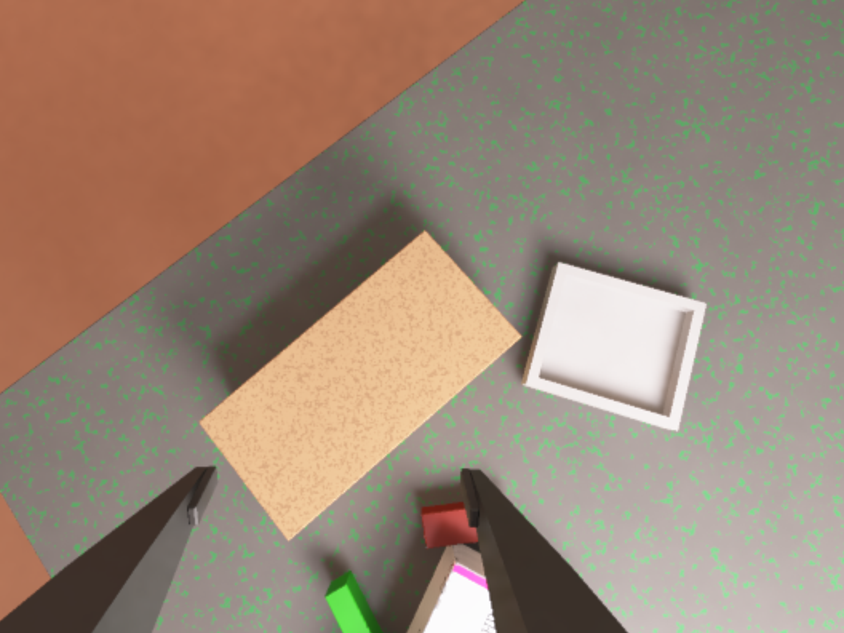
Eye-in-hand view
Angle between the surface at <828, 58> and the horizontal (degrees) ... 0
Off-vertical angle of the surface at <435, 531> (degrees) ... 90
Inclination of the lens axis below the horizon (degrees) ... 83
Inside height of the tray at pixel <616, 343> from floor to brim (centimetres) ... 1.4
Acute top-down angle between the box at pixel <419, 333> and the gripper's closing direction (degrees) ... 41
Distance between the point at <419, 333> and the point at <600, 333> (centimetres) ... 17.0
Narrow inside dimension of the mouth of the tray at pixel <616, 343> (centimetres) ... 8.9
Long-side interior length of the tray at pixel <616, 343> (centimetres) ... 10.5
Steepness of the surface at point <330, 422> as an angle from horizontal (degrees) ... 0
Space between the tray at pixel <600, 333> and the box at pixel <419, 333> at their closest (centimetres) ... 2.3
